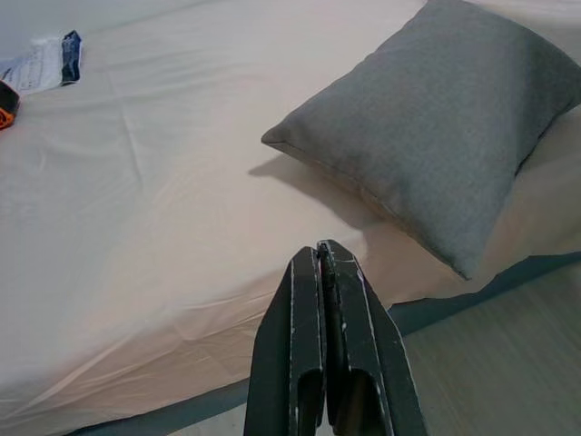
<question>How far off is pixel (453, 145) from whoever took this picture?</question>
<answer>0.384 m</answer>
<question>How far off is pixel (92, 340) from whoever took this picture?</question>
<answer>0.436 m</answer>
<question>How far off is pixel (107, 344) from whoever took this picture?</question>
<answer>0.433 m</answer>
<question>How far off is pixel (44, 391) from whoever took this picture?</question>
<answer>0.431 m</answer>
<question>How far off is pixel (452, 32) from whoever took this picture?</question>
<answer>0.485 m</answer>
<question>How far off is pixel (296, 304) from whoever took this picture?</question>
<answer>0.079 m</answer>
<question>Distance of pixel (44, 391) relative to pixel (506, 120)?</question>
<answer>0.618 m</answer>
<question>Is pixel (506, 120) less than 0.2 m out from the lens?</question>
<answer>no</answer>
